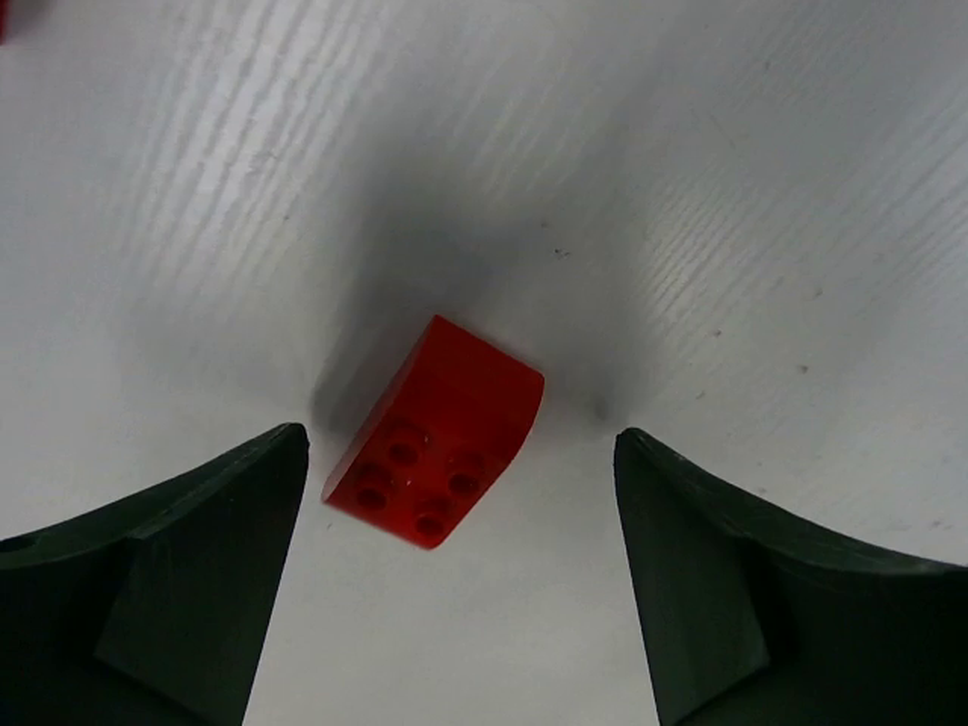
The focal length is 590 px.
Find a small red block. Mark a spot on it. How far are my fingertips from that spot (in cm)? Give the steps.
Where the fingertips would meet: pixel (456, 439), depth: about 14.9 cm
Small red block: pixel (456, 415), depth: about 13.9 cm
Forward = object depth - fingertip depth = 13.9 - 14.9 = -1.0 cm
Right of the fingertips: about 0.0 cm
Down from the fingertips: about -0.7 cm
Total distance = sqrt(forward^2 + right^2 + down^2) = sqrt((-1.0)^2 + 0.0^2 + (-0.7)^2) = 1.2 cm
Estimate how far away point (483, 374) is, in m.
0.14
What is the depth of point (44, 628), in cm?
6.1
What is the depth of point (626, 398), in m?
0.15
